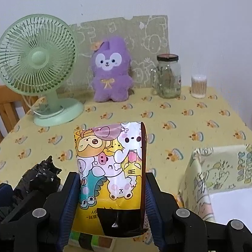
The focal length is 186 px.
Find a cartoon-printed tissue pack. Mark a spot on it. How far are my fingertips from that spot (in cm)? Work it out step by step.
Where the fingertips would meet: at (111, 182), depth ≈ 12.9 cm
Cartoon-printed tissue pack: at (110, 171), depth ≈ 10.9 cm
Forward = object depth - fingertip depth = 10.9 - 12.9 = -2.0 cm
Right of the fingertips ≈ -0.1 cm
Down from the fingertips ≈ -1.2 cm
Distance = √(forward² + right² + down²) = √((-2.0)² + (-0.1)² + (-1.2)²) = 2.3 cm
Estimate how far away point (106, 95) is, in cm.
60.7
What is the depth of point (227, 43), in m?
0.547
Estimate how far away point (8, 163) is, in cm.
39.9
